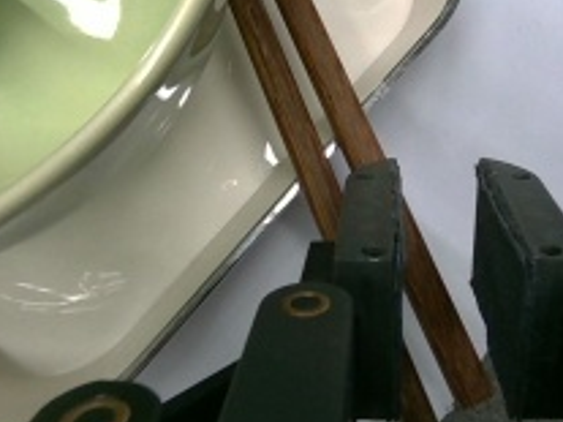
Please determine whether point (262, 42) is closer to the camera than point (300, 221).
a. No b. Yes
b
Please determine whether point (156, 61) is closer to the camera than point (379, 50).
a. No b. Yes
b
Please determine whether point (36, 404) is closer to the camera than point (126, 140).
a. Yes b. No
b
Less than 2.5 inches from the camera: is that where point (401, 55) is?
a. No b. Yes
a
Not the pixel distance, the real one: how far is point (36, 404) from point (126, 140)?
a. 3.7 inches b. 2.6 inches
b
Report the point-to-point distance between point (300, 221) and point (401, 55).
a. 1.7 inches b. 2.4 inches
a
